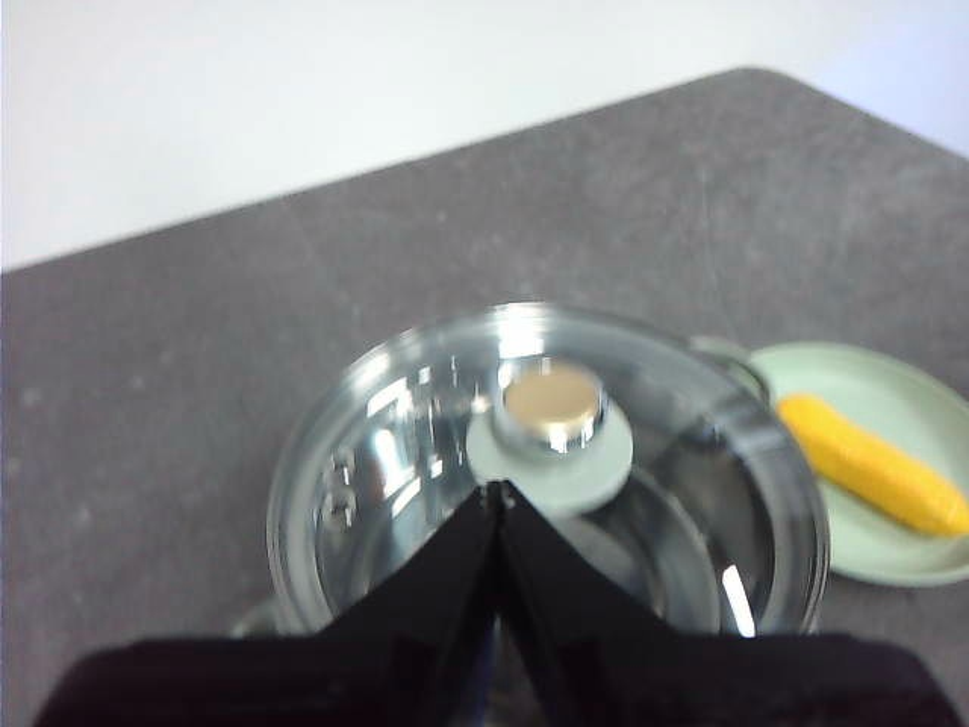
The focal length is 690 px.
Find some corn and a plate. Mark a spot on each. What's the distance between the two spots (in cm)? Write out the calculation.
Corn: at (842, 453), depth ≈ 45.8 cm
Plate: at (894, 400), depth ≈ 52.5 cm
Difference in the image plane ≈ 7.9 cm
Depth difference = 52.5 - 45.8 = 6.7 cm
Distance = √(difference in the image plane² + depth difference²) = √(7.9² + 6.7²) = 10.4 cm
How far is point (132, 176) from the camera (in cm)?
68.2
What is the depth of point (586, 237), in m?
0.702
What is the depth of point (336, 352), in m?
0.583
